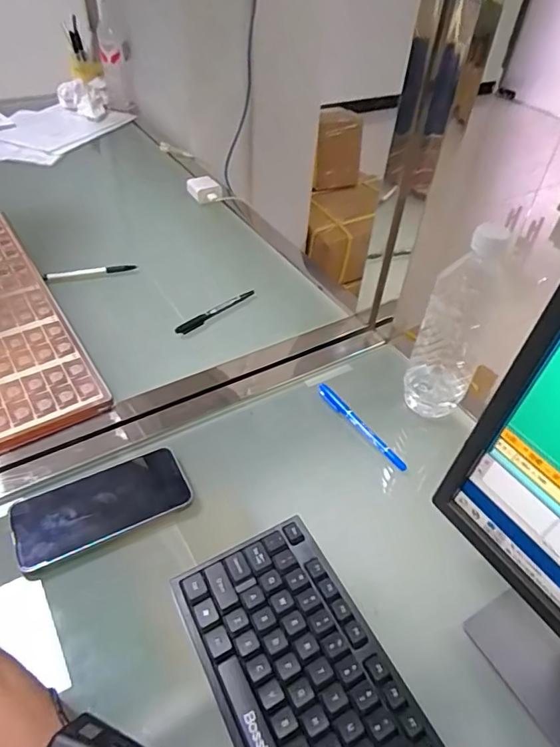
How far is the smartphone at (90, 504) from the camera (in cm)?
47.1
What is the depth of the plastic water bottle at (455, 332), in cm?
52.6
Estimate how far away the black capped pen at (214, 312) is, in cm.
69.5
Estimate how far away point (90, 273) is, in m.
0.739
